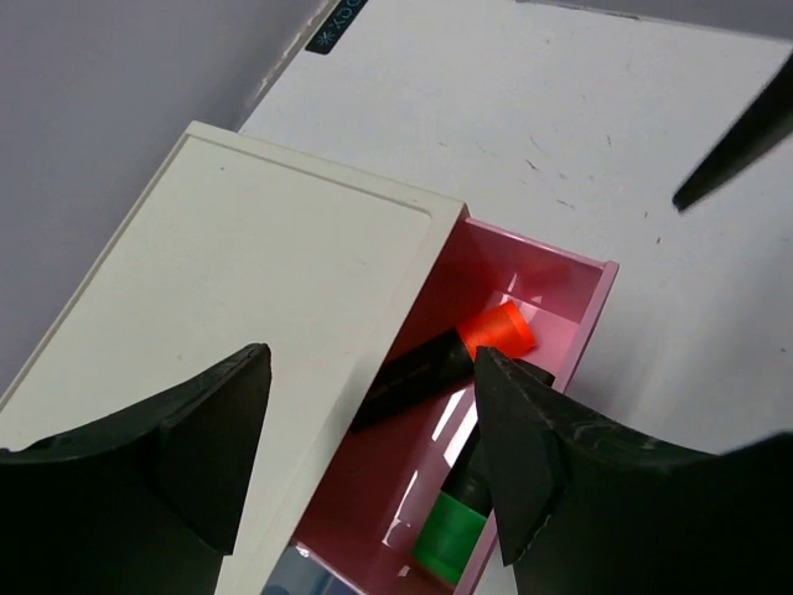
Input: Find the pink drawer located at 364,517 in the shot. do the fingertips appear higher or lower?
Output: higher
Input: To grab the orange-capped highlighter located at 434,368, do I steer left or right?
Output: right
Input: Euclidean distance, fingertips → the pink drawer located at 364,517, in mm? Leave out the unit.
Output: 128
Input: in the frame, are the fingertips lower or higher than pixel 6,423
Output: higher
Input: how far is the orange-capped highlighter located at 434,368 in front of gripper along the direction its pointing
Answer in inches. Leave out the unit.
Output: 1.9
